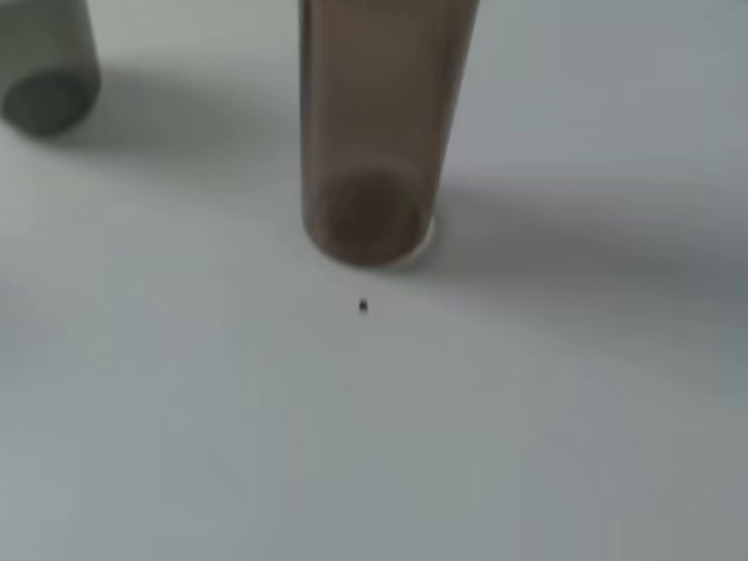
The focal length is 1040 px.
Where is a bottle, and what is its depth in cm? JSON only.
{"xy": [386, 31], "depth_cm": 35.6}
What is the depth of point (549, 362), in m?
0.469
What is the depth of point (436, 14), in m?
0.352
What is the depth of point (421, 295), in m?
0.484
